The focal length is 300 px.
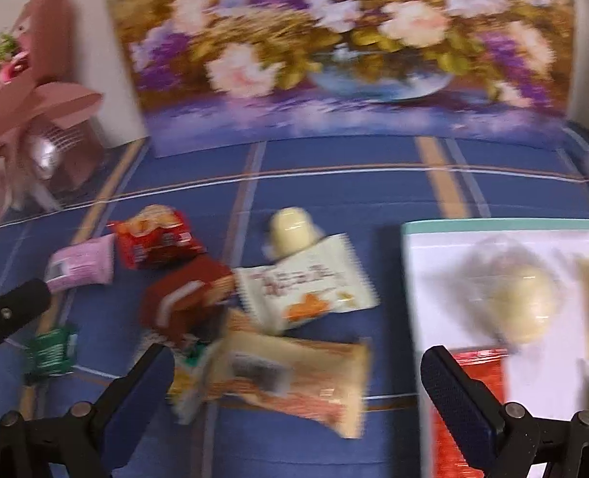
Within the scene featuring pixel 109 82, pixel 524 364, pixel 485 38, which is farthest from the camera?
pixel 109 82

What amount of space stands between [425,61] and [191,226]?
312 mm

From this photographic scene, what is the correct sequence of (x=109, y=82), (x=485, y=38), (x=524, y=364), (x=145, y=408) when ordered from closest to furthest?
(x=145, y=408), (x=524, y=364), (x=485, y=38), (x=109, y=82)

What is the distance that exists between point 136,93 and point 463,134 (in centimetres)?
42.2

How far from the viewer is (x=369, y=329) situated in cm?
20.1

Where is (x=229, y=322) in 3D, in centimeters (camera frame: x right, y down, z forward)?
(-4.3, 5.5, 19.0)

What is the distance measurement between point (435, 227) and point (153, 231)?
0.228 metres

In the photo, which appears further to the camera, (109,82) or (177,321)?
(109,82)

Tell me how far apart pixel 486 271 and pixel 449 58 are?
23.7 cm

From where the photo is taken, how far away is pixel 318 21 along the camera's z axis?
25.3cm

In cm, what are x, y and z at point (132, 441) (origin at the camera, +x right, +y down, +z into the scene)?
(-4.8, 5.8, 6.2)

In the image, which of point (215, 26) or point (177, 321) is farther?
point (215, 26)

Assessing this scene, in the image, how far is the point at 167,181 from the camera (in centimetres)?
34.6

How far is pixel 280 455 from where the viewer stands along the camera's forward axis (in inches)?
6.11

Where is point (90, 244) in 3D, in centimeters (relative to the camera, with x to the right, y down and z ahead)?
(-21.3, 0.2, 25.9)

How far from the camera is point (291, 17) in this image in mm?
252

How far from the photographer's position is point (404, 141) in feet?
1.066

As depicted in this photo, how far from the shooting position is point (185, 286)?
0.202 metres

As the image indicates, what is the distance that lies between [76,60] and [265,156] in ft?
1.217

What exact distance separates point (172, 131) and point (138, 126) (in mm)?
131

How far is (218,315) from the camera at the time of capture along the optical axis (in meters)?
0.224

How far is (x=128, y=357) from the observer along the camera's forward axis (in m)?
0.210

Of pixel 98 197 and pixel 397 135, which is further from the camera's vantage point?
pixel 98 197
